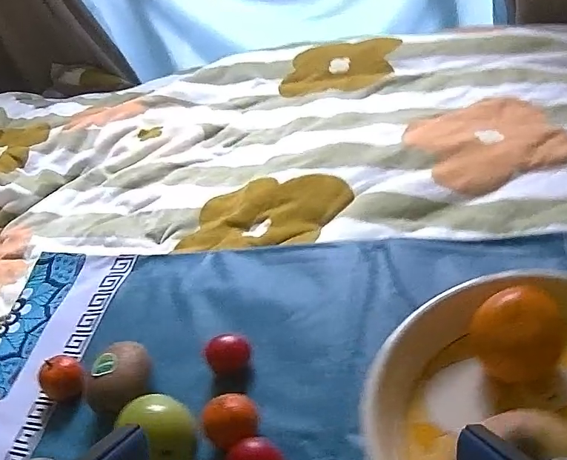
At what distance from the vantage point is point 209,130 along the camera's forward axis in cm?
116.7

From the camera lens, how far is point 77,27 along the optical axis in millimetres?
1650

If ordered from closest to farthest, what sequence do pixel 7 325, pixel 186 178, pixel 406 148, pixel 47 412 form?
pixel 47 412
pixel 7 325
pixel 406 148
pixel 186 178

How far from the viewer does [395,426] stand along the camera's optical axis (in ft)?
0.995

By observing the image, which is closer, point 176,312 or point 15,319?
point 176,312

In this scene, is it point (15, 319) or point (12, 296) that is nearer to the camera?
point (15, 319)

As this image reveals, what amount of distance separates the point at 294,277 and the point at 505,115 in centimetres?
65.0

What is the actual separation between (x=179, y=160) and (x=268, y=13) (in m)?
0.760

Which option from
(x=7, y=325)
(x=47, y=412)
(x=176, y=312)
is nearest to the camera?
(x=47, y=412)

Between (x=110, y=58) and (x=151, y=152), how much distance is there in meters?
0.791

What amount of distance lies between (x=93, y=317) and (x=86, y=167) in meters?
0.790

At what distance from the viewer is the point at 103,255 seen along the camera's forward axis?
21.71 inches

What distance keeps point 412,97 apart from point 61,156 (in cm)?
79.9

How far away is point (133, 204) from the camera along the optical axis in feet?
3.397

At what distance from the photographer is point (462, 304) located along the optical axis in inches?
13.57

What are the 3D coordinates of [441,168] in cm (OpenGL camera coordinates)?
(24.6, 10.0, -84.3)

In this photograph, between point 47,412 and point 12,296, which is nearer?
point 47,412

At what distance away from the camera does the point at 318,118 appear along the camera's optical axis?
107.6cm

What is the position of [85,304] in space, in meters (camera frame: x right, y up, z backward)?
(-0.188, -0.067, -0.499)

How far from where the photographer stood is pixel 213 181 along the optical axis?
1007 millimetres

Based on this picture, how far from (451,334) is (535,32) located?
3.481 feet

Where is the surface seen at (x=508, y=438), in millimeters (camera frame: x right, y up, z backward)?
(101, -91, -219)

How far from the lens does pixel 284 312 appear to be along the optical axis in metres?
0.421
